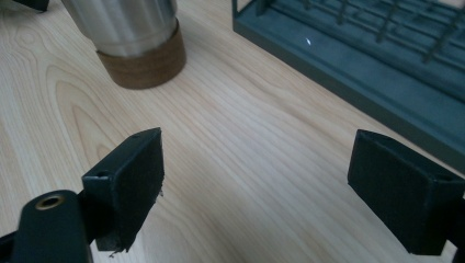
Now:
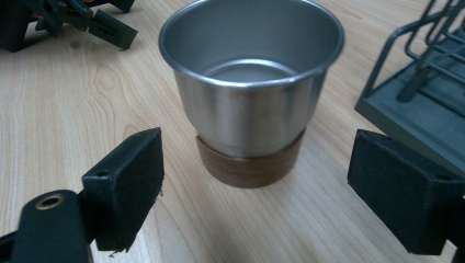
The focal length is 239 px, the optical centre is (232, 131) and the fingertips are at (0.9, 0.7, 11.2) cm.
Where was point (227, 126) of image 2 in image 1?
[109, 23]
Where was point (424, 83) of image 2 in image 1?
[273, 1]
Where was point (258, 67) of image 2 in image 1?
out of view
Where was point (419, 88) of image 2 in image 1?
[269, 4]
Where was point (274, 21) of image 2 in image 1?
out of view
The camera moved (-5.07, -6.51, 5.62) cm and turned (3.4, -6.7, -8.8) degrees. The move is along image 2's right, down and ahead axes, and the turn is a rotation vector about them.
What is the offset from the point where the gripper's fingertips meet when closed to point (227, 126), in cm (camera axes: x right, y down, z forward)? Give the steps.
In image 1: (109, 23)
Lens distortion: small
With the camera's turn undone = (109, 23) rotated by (-3.4, 6.7, 8.8) degrees = (160, 30)
Disparity in y = 30 − 126 = -96 px
Pixels from centre = 30 − 131 = -101 px
Depth = (focal length × move down − pixels from centre × move ahead) / disparity = (239 × (-6.51) − (-101) × 5.62) / (-96) = (-1555.89 − (-567.62)) / (-96) = -988.27 / (-96) = 10.3 cm
Right of the camera = (x − centre x) × depth / focal length = (227 − 232) × 10.3 / 239 = -0.2 cm
Down from the camera = (y − centre y) × depth / focal length = (126 − 131) × 10.3 / 239 = -0.2 cm
From the fingertips = (right, down, depth) − fingertips = (-0.2, -0.2, 10.3) − (0.9, 0.7, 11.2) = (-1.1, -0.9, -0.9) cm
Between the fingers? maybe
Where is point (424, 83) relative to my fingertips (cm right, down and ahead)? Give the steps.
In image 1: (273, 1)
Lens distortion: small
With the camera's turn undone = (273, 1) rotated by (-3.4, 6.7, 8.8) degrees = (319, 25)
Disparity in x = 319 − 424 = -105 px
Pixels from centre = 319 − 232 = 87 px
Depth = (focal length × move right − pixels from centre × move ahead) / disparity = (239 × (-5.07) − 87 × 5.62) / (-105) = (-1211.73 − 488.94) / (-105) = -1700.67 / (-105) = 16.2 cm
Right of the camera ≈ 13.2 cm
Down from the camera ≈ -3.3 cm
From the fingertips = (right, down, depth) − fingertips = (13.2, -3.3, 16.2) − (0.9, 0.7, 11.2) = (12.3, -4.0, 5.0) cm
Between the fingers? no
